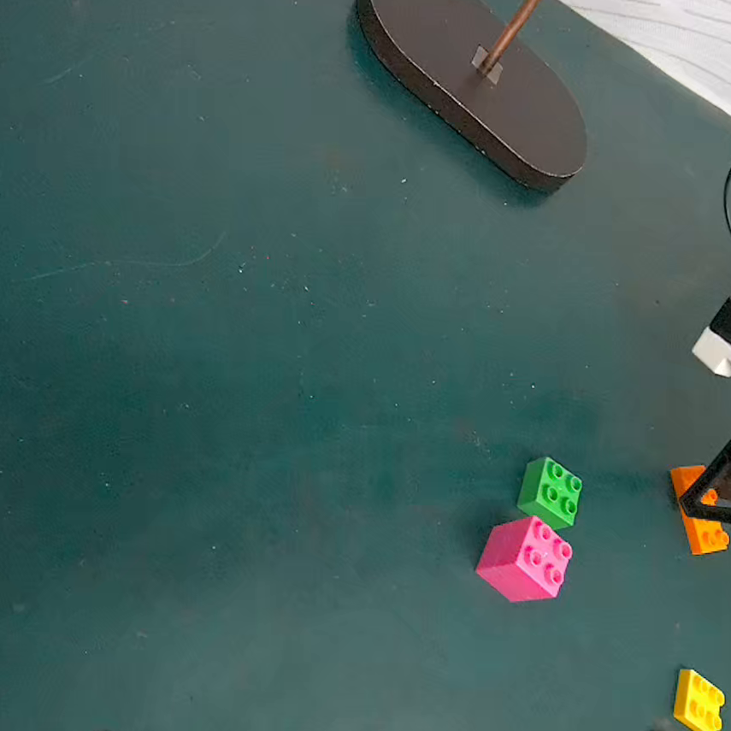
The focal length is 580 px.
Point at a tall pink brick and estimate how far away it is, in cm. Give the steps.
Pixel: (527, 555)
Endpoints: (510, 600), (542, 521)
Size in the image = √((542 - 510)² + (600 - 521)²) = 85 px
Physical size ≈ 4.9 cm
Distance from the camera = focal length · physical size / size in the image = 580 · 4.9 / 85 = 33.4 cm
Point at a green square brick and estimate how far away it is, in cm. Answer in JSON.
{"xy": [550, 494], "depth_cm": 35.2}
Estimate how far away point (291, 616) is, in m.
0.28
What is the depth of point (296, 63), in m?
0.38
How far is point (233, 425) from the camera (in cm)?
29.2
